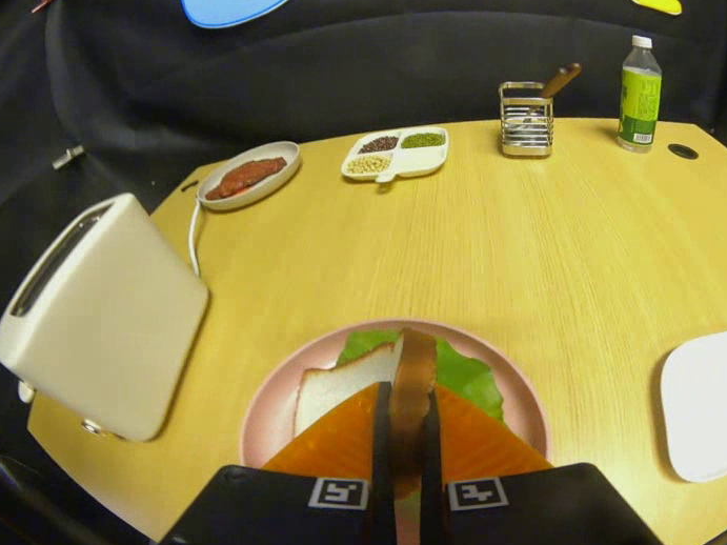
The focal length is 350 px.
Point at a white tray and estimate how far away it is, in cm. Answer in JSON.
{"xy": [416, 162], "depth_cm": 45.1}
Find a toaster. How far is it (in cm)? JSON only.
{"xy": [125, 294], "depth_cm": 19.3}
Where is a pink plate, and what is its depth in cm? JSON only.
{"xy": [270, 415], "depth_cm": 18.7}
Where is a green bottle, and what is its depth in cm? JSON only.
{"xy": [640, 94], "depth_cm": 36.2}
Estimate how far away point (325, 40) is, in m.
0.504
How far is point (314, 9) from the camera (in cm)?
45.3
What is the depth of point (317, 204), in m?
0.425
